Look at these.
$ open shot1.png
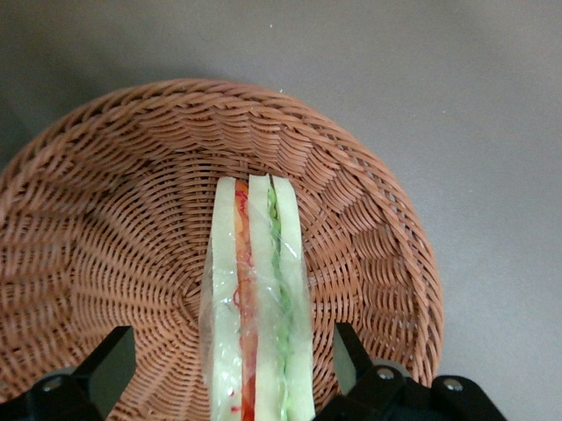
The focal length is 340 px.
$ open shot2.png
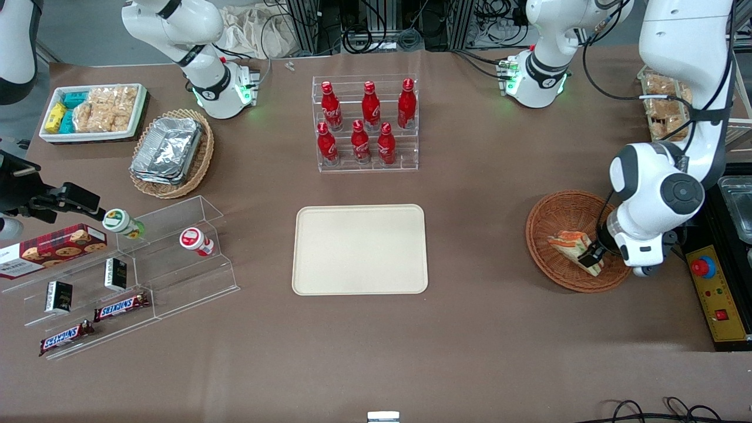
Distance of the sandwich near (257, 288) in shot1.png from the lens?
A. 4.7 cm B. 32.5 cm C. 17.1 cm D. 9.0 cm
C. 17.1 cm
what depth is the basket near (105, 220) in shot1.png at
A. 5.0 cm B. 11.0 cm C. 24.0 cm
C. 24.0 cm
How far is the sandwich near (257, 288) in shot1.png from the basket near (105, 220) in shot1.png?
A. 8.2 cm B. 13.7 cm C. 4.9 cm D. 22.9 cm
B. 13.7 cm
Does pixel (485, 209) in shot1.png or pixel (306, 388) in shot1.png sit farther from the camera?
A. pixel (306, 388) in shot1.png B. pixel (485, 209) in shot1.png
B. pixel (485, 209) in shot1.png
